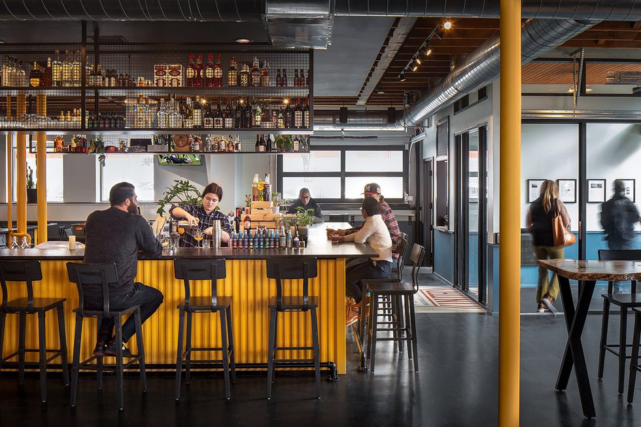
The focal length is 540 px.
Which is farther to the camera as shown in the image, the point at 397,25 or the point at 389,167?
the point at 389,167

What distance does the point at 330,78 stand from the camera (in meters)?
7.89

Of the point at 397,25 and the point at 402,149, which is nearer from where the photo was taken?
the point at 397,25

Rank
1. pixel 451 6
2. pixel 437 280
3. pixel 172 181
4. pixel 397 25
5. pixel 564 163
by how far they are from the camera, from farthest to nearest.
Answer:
pixel 172 181
pixel 437 280
pixel 564 163
pixel 397 25
pixel 451 6

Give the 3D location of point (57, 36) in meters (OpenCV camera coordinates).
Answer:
(-3.01, -2.02, 6.19)

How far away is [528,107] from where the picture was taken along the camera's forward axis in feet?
22.7

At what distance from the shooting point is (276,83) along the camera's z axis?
5734mm

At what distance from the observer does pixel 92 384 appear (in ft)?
14.8

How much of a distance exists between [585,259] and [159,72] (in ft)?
19.3

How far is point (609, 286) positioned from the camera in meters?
5.01

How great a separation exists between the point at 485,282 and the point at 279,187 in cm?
611

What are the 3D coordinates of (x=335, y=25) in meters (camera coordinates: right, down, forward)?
(0.15, -1.86, 5.35)

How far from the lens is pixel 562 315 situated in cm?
689

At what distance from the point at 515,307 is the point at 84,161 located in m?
10.4

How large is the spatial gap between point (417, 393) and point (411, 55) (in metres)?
4.56

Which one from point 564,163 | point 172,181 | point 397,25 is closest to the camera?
point 397,25

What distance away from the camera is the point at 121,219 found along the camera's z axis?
13.7 ft

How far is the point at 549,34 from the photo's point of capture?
466 cm

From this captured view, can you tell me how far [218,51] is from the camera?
5.69m

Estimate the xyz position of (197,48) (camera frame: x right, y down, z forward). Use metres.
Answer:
(-1.49, -2.00, 6.55)

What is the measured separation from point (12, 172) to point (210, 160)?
13.6 feet

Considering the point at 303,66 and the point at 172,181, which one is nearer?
the point at 303,66

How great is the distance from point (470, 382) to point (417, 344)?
1180mm
